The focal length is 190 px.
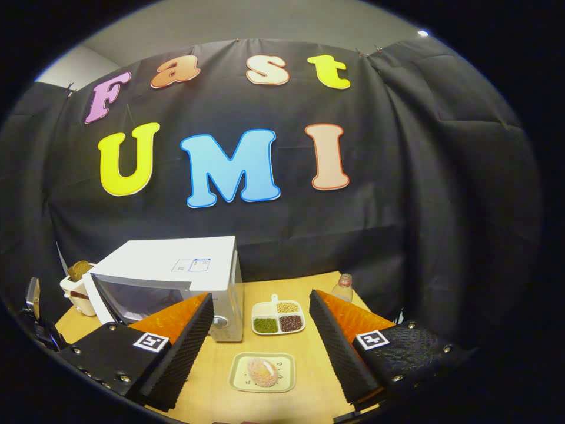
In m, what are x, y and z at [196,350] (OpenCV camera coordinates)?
(-0.049, 0.097, 0.076)

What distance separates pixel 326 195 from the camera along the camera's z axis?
0.69m

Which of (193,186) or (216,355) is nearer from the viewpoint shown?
(216,355)

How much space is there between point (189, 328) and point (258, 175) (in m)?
0.59

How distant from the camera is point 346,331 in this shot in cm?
8.1

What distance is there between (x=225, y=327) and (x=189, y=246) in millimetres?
278

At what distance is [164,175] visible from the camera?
552 millimetres

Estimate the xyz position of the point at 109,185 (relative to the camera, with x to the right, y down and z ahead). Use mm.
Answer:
(-670, -128, 492)

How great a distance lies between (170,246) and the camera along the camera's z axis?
0.47 metres

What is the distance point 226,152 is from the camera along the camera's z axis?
0.59 meters

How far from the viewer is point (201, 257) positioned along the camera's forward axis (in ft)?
1.37

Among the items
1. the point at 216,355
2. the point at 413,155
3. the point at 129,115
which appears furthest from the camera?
the point at 413,155

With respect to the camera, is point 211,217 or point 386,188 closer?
point 211,217

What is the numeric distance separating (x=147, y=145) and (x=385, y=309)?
1.35 metres

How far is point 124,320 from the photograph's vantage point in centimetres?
31.6

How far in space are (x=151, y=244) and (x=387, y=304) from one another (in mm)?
1068

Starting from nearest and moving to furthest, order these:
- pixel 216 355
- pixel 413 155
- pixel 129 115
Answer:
1. pixel 216 355
2. pixel 129 115
3. pixel 413 155

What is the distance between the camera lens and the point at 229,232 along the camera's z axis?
25.33 inches

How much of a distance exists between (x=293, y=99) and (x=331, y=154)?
0.29 m

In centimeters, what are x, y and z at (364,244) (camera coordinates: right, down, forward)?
(35.0, 15.4, 73.7)

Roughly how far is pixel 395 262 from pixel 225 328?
2.510 ft

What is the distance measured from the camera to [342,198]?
70.6cm
